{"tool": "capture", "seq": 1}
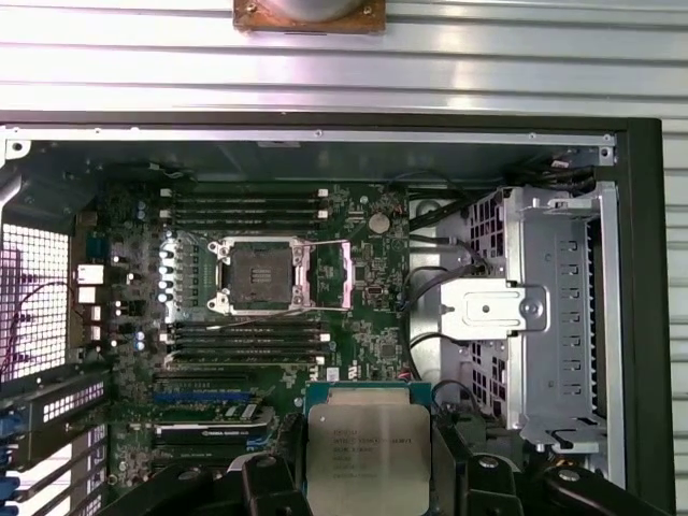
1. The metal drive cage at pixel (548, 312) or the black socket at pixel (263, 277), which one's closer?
the metal drive cage
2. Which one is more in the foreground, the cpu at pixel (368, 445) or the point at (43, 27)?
the cpu at pixel (368, 445)
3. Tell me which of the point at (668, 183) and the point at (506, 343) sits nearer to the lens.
the point at (506, 343)
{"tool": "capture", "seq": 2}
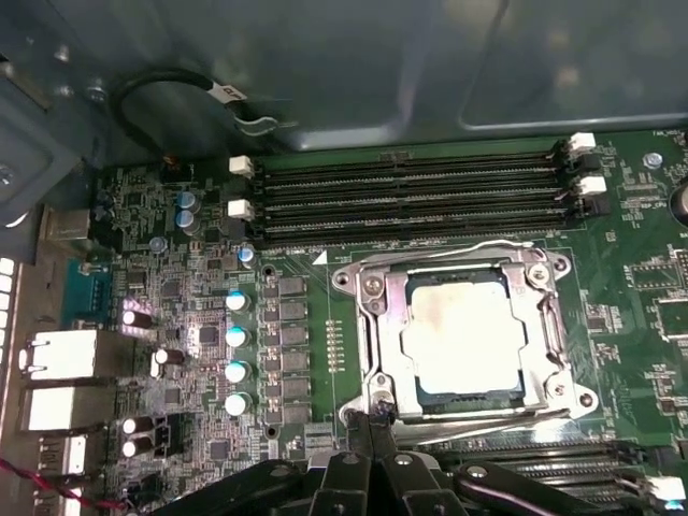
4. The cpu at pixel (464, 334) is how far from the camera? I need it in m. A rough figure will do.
~0.17 m
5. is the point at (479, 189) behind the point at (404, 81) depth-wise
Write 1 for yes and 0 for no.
1
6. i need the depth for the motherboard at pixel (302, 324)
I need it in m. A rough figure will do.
~0.18 m
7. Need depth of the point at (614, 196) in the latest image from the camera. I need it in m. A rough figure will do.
~0.19 m
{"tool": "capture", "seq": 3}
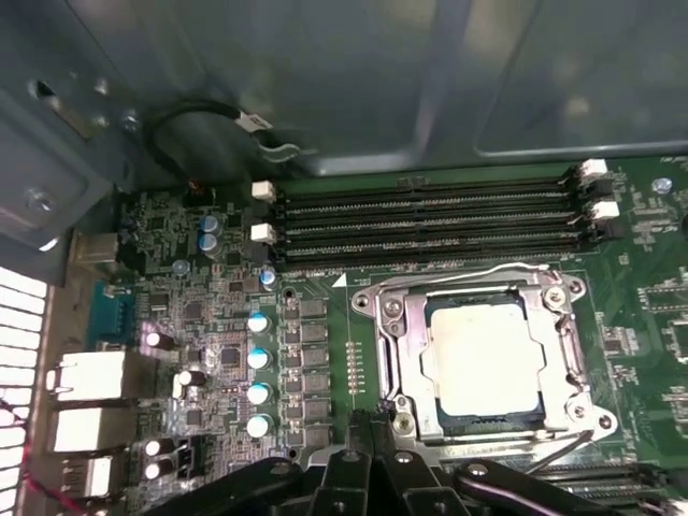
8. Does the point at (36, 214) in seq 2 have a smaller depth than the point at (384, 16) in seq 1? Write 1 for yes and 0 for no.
1
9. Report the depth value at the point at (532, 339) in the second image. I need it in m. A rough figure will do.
~0.17 m
